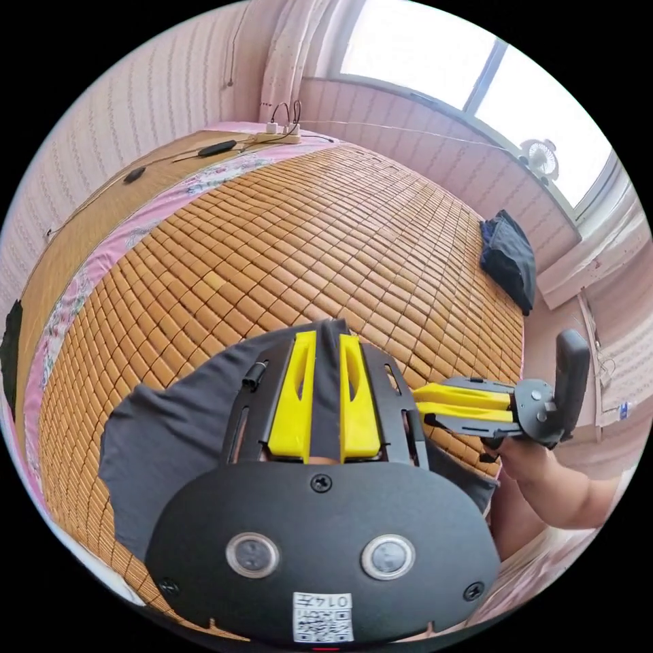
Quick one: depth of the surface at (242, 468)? 4.6cm.
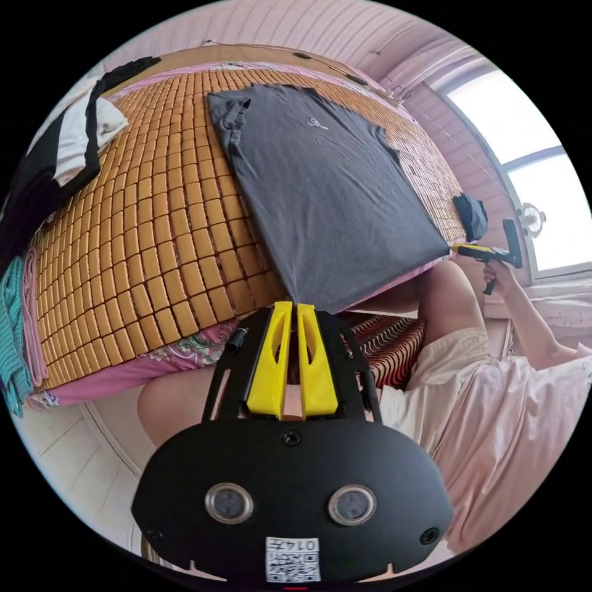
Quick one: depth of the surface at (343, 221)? 29.8cm.
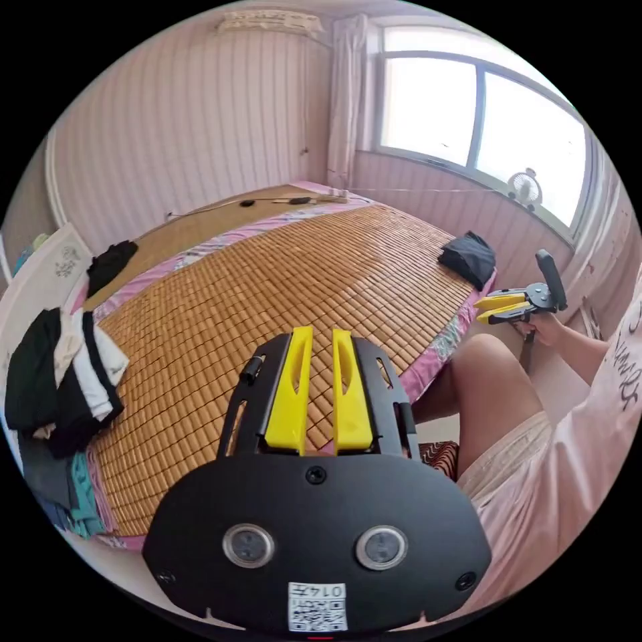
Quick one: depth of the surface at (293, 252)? 76.0cm.
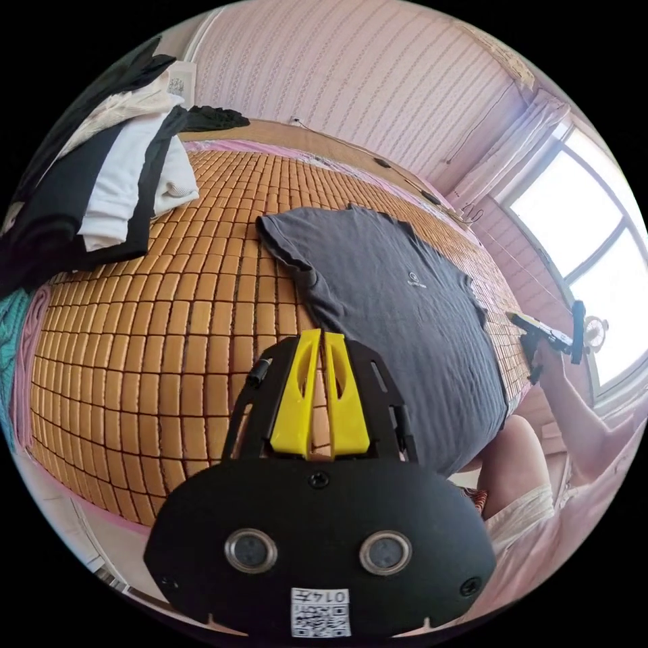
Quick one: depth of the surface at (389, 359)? 27.4cm.
